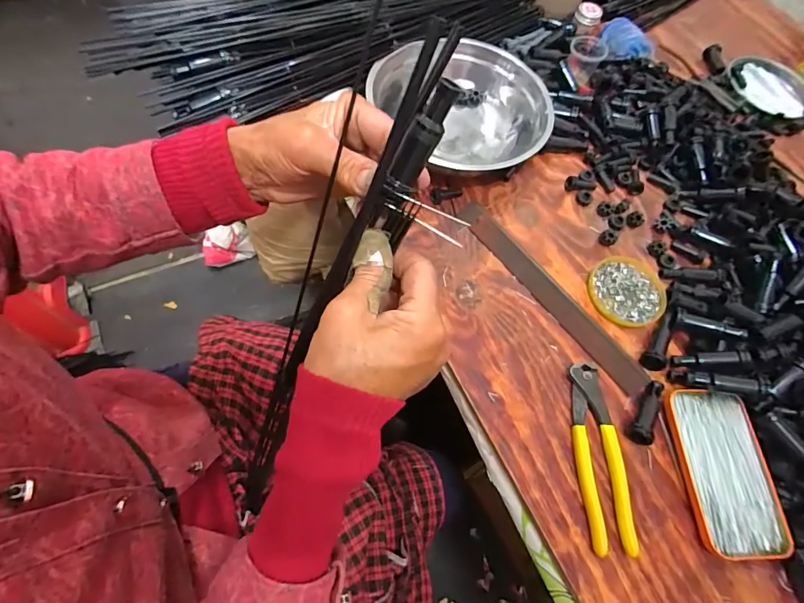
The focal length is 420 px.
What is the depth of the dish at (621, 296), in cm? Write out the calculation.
Edge pixels: (587, 291), (666, 291)
True size across the line of sight ~ 9.0 cm
Size in pixels = 666 - 587 = 79 px
Distance = focal length * true size / size in pixels = 420 * 9.0 / 79 = 47.8 cm
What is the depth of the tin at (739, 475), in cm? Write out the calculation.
Edge pixels: (697, 389), (754, 560)
True size across the line of sight ~ 16.7 cm
Size in pixels = sqrt((754 - 697)**2 + (560 - 389)**2) = 180 px
Distance = focal length * true size / size in pixels = 420 * 16.7 / 180 = 39.0 cm
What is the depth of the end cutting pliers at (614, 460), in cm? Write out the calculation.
Edge pixels: (572, 364), (607, 554)
True size across the line of sight ~ 18.1 cm
Size in pixels = sqrt((607 - 572)**2 + (554 - 364)**2) = 193 px
Distance = focal length * true size / size in pixels = 420 * 18.1 / 193 = 39.4 cm
